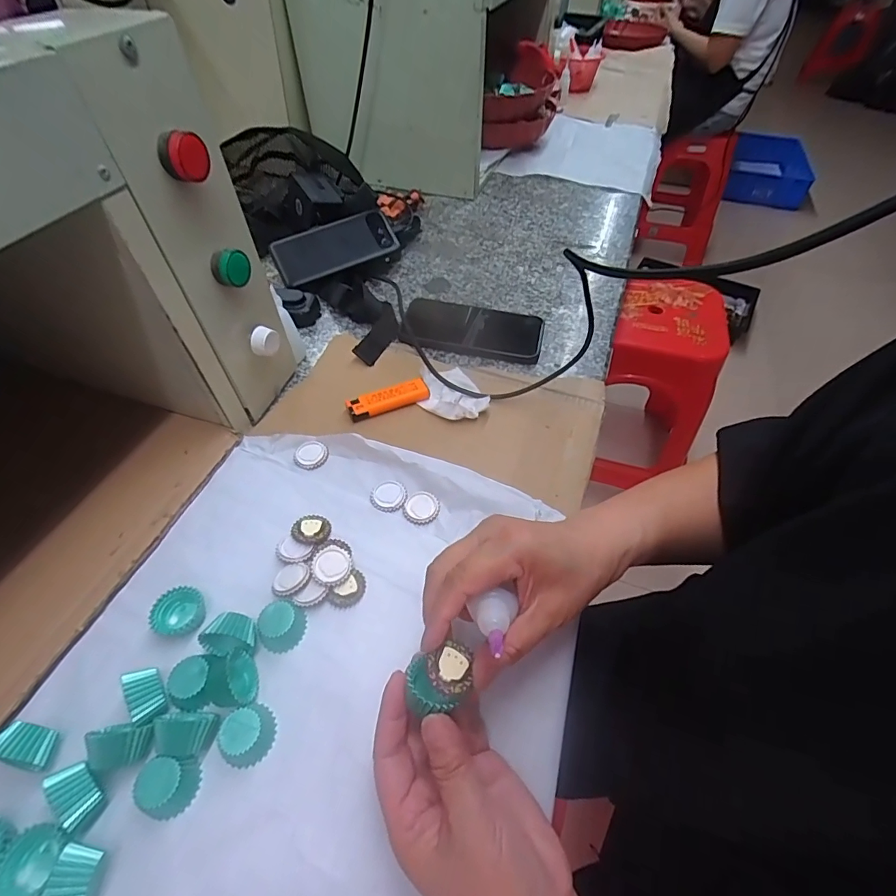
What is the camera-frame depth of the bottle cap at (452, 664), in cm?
23.9
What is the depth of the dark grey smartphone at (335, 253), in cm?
58.0
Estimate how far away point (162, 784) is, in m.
0.24
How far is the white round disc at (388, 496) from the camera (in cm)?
37.3
